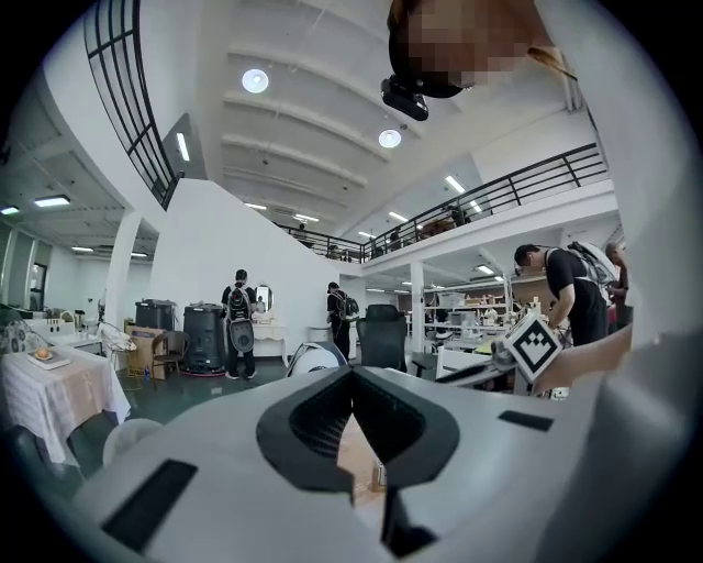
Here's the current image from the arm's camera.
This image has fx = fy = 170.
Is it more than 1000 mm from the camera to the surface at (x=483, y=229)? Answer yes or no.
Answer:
yes
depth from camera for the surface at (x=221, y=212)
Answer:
about 271.7 cm
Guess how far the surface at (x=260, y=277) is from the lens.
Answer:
about 305.7 cm
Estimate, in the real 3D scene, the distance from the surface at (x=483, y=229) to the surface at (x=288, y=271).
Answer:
about 396.6 cm
